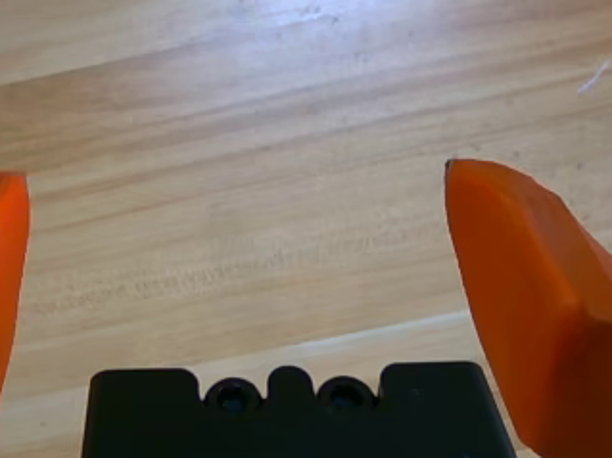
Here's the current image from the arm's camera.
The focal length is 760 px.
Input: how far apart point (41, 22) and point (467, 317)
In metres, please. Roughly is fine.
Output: about 0.21 metres
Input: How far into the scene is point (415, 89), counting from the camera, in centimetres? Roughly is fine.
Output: about 28 centimetres
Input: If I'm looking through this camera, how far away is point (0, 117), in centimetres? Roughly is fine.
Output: about 25 centimetres
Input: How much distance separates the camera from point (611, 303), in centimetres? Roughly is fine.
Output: about 10 centimetres
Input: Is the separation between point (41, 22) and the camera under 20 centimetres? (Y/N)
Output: N
